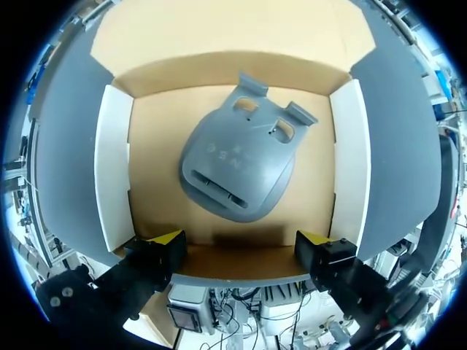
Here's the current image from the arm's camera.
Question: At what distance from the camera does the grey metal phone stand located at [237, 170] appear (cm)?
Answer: 10.7cm

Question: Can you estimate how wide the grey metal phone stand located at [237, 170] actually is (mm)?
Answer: 86mm

